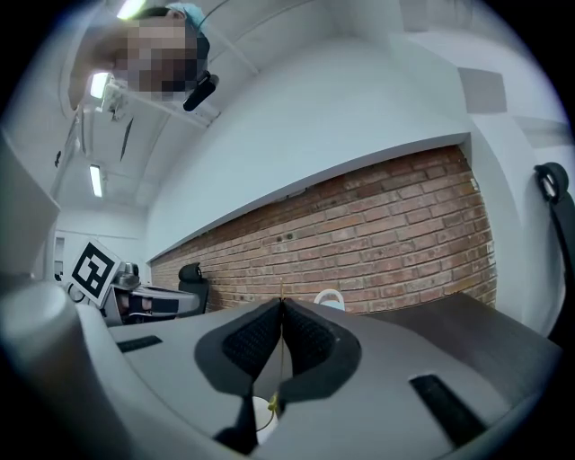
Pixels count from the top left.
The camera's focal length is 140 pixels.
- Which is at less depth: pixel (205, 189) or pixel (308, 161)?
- Pixel (308, 161)
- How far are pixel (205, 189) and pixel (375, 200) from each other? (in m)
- 1.231 m
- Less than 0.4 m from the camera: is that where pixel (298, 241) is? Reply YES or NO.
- NO
